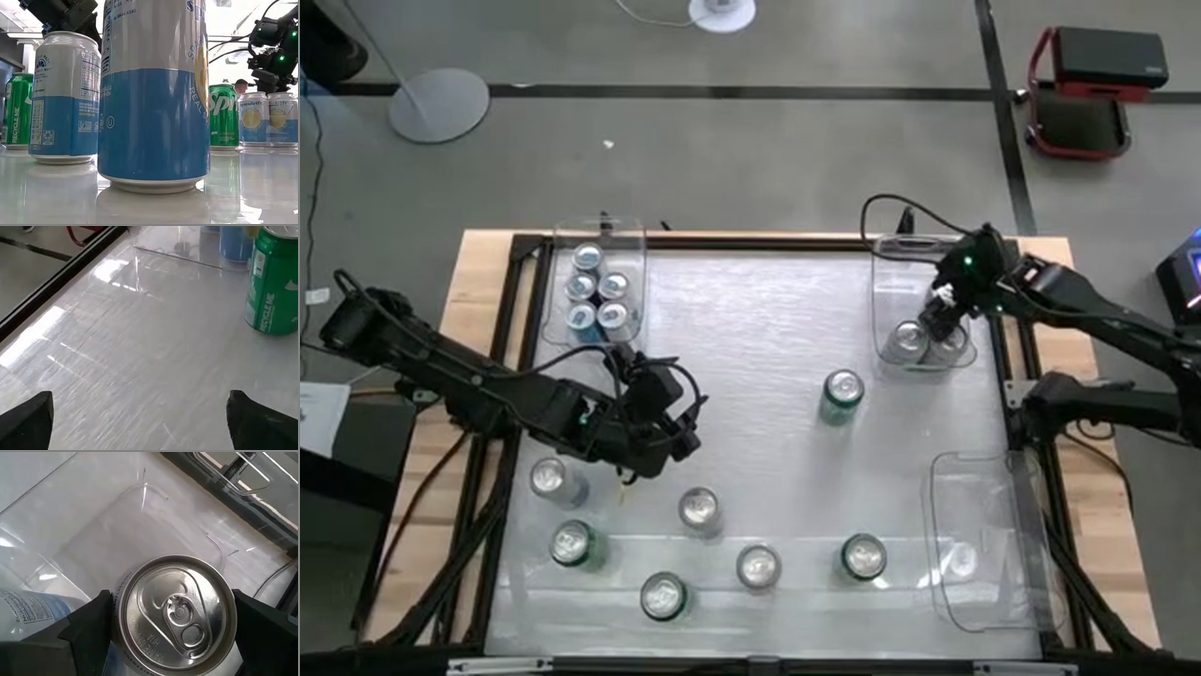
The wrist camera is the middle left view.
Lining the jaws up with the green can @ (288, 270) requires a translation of 6 inches right and 2 inches up.
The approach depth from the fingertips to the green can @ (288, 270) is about 6 inches.
